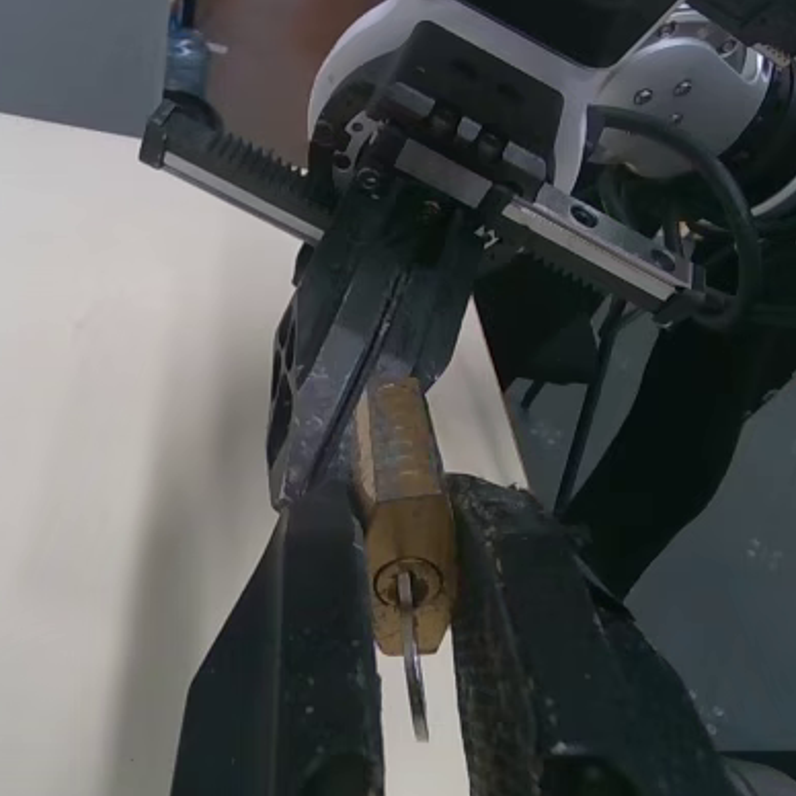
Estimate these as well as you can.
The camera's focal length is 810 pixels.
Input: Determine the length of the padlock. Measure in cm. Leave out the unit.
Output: 3.6
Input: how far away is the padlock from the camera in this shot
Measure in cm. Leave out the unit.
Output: 8.3
